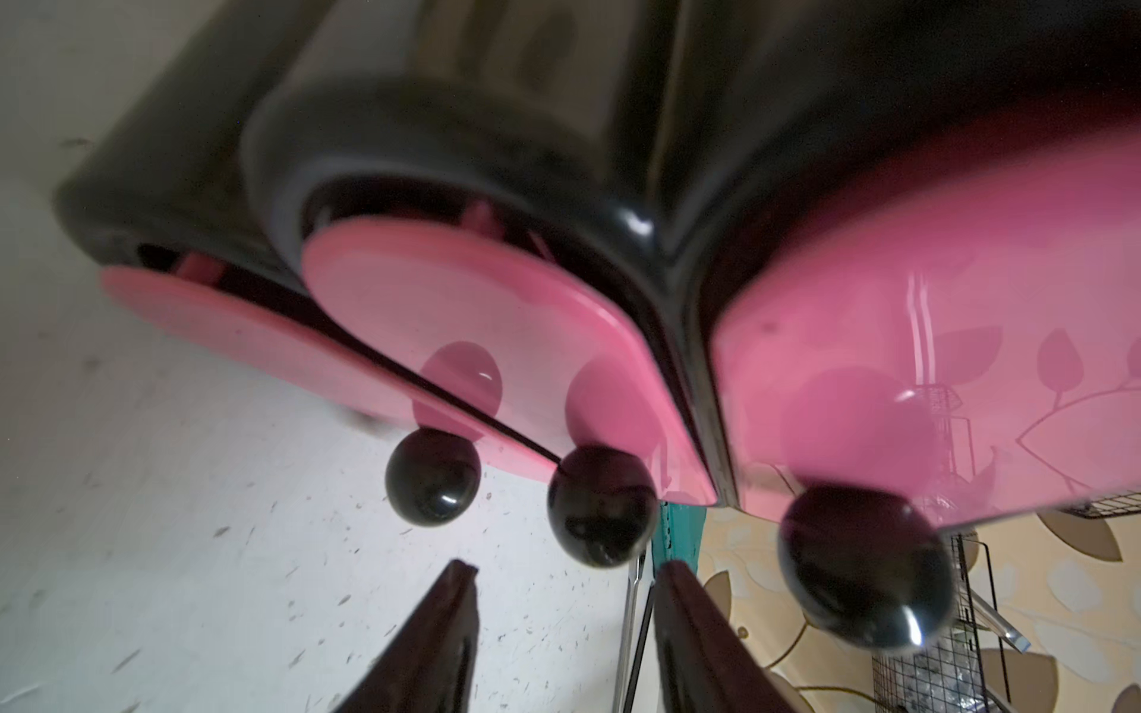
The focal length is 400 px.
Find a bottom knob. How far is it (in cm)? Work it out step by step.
Location: (418, 491)
Opposite edges: (388, 465), (476, 492)
Span in pixels = √((476 − 388)² + (492 − 465)²) = 92 px
True span ≈ 2.8 cm
Distance from the camera = focal length × true span ÷ span in pixels = 400 × 2.8 ÷ 92 = 12.2 cm
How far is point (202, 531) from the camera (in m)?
0.106
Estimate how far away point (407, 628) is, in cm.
7.2
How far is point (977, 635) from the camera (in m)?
0.539
